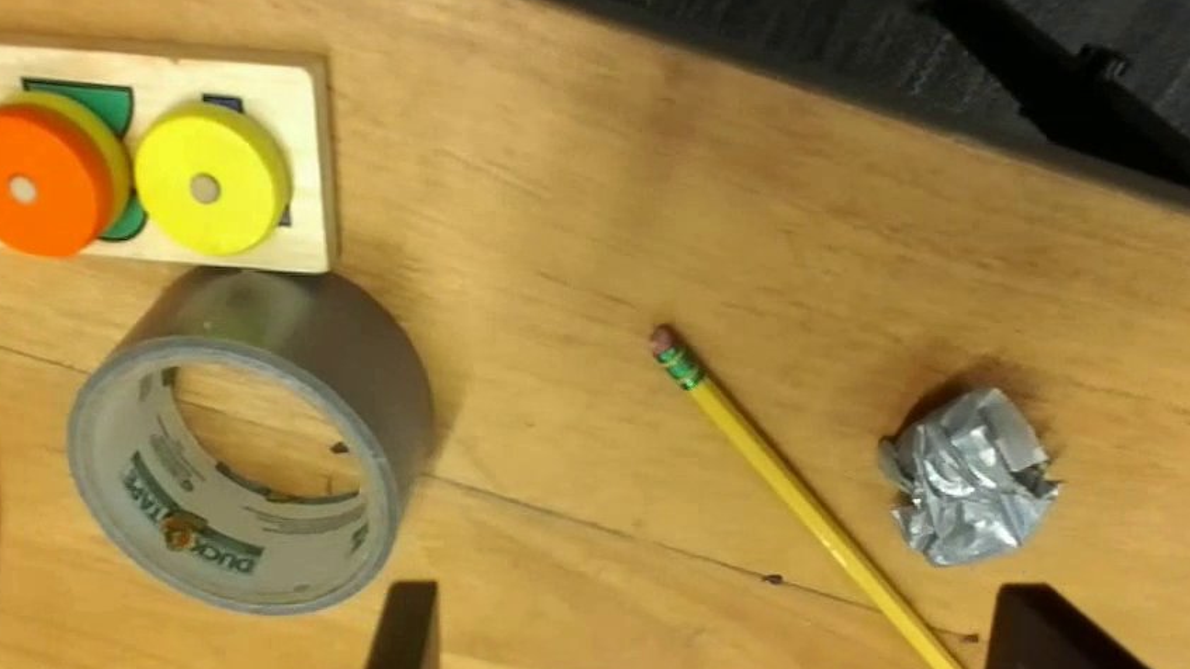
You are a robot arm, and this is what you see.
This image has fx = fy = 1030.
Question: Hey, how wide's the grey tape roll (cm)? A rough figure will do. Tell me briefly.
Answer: Best guess: 9 centimetres.

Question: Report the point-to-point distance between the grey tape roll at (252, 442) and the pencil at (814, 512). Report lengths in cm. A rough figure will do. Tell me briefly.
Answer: ~17 centimetres

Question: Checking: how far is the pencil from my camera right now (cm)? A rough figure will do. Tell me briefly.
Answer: Close to 31 centimetres.

